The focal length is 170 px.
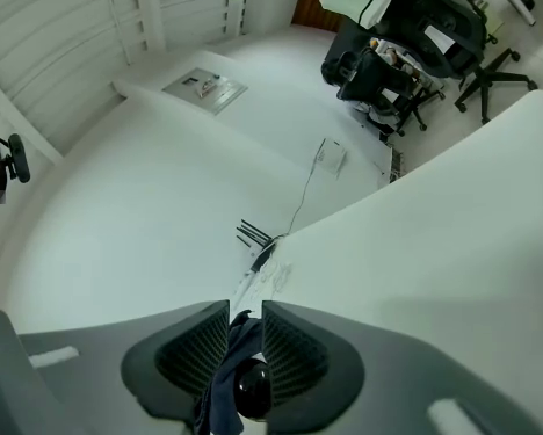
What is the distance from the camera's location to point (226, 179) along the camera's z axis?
1.212 metres

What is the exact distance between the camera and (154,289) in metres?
0.876

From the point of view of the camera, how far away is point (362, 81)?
3.740 ft

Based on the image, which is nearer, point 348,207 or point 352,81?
point 348,207

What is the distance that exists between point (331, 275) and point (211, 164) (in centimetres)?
116.8

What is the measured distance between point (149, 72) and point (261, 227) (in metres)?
1.783

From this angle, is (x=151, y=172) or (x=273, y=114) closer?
(x=151, y=172)

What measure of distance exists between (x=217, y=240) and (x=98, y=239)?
839 mm

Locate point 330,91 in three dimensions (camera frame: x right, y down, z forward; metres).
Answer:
(0.771, -1.564, 1.902)

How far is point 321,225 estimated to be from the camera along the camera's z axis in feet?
1.668

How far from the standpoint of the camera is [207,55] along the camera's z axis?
135.2cm

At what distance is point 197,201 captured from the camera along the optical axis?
1.112m

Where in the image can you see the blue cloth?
(218, 394)

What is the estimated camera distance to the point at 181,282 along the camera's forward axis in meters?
0.937

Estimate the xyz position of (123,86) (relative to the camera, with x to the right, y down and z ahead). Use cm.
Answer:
(-136.7, -127.9, 108.2)

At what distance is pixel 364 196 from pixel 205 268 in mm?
1196

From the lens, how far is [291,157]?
1161mm

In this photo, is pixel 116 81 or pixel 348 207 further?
pixel 116 81
